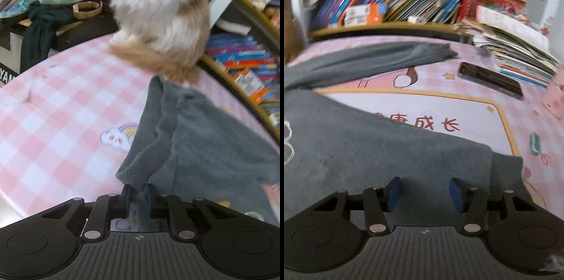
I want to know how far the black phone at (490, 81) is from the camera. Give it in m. The camera is 0.313 metres from the black phone at (490, 81).
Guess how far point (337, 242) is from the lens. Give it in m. About 0.042 metres from the camera.
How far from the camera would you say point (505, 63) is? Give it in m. Estimated at 0.356 metres.
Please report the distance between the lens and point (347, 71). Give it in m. 0.281 metres.
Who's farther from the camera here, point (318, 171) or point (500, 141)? That's point (500, 141).
